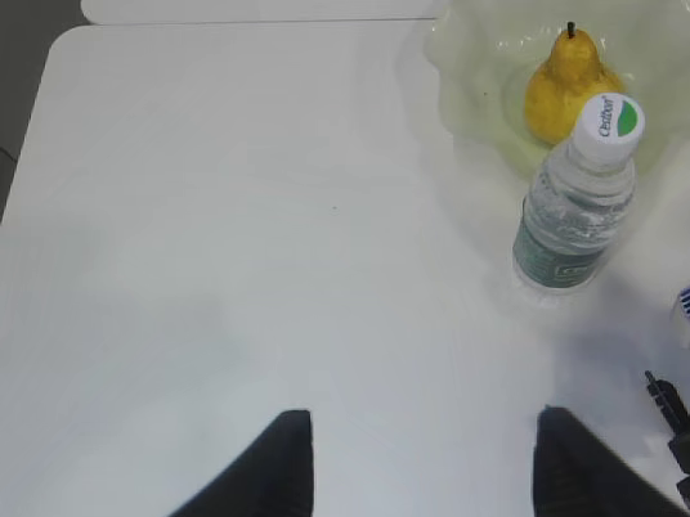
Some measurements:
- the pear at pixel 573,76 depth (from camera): 44.9 cm
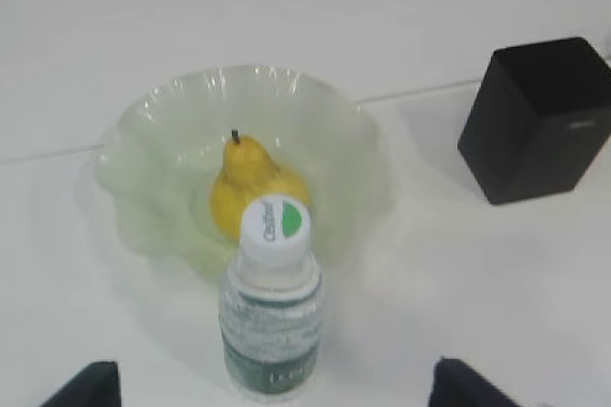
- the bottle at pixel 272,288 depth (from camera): 28.9 cm
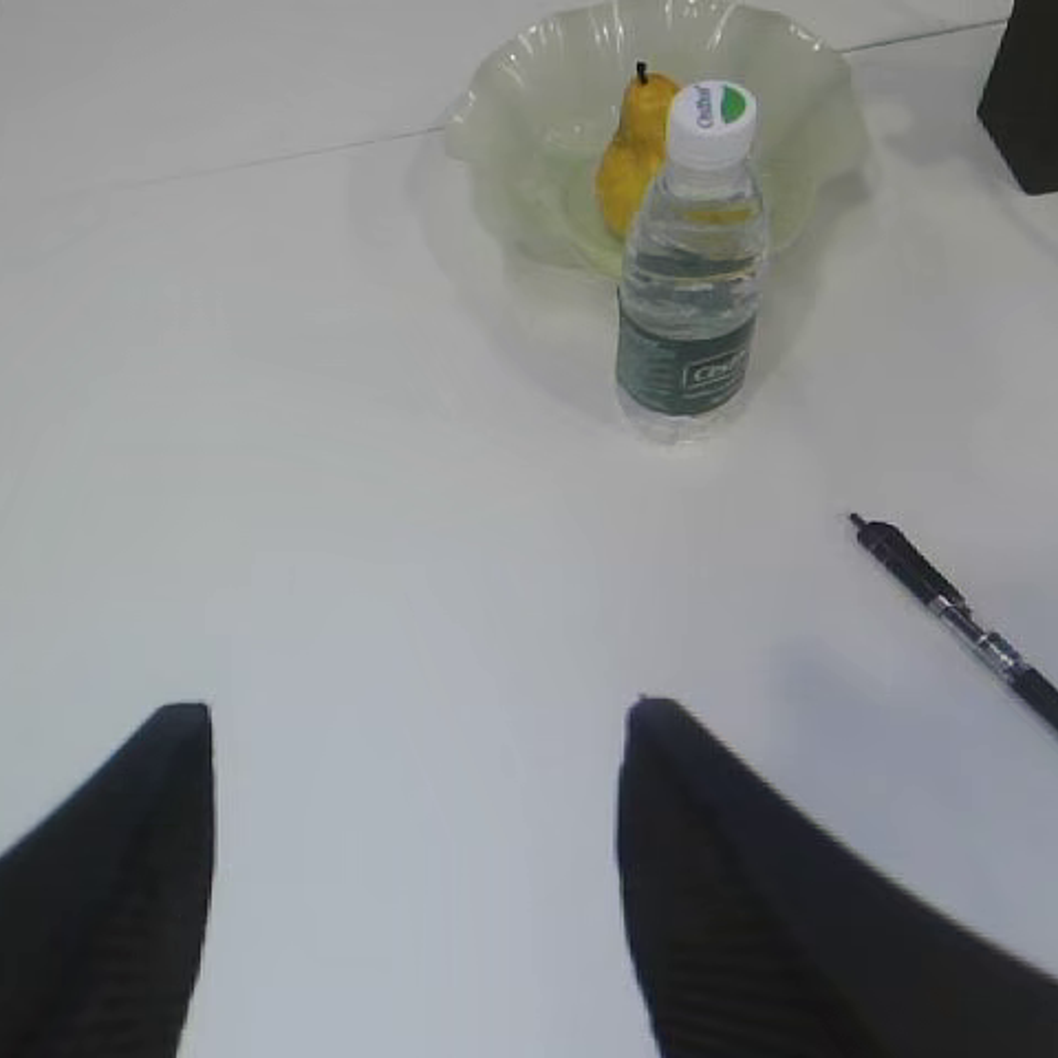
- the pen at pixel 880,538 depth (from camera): 47.9 cm
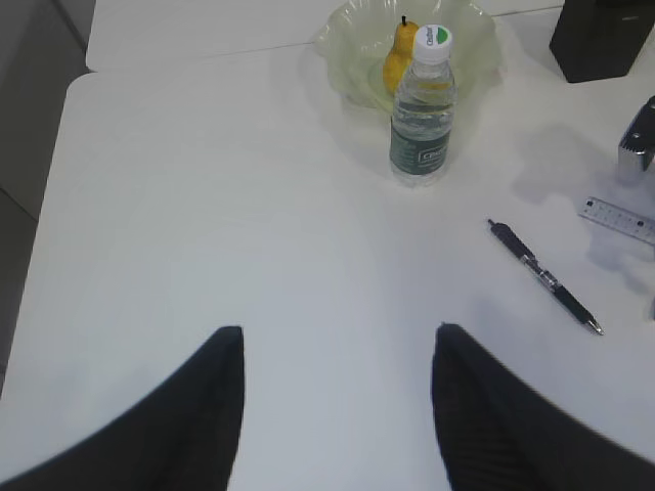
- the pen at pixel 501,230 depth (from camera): 51.0 cm
